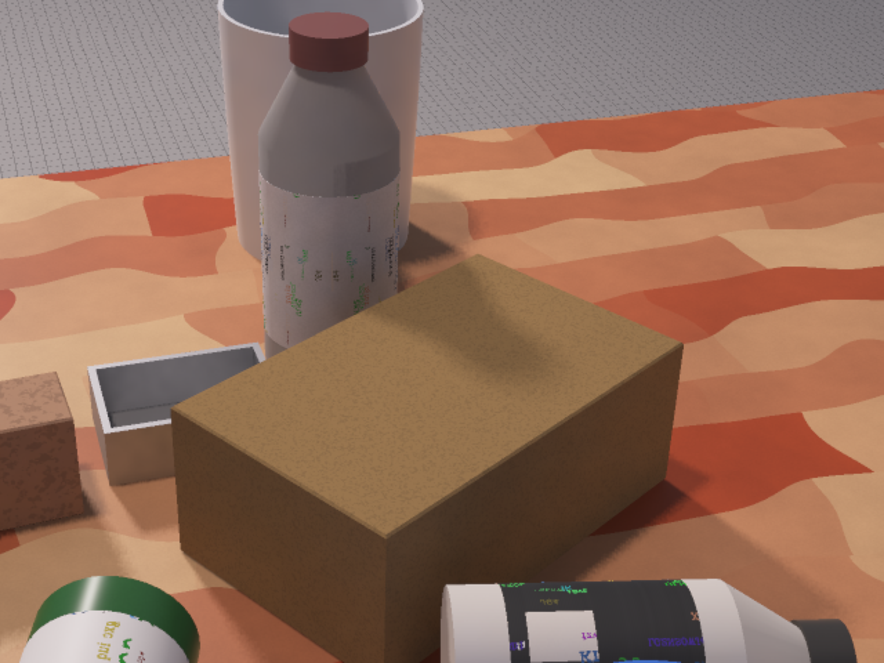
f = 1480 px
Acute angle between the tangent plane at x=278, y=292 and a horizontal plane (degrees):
90
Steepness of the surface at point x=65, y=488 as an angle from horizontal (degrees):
90
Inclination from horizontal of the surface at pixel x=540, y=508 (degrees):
90
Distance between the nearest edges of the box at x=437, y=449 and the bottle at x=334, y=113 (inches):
1
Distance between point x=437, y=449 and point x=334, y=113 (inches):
6
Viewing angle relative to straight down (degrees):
59
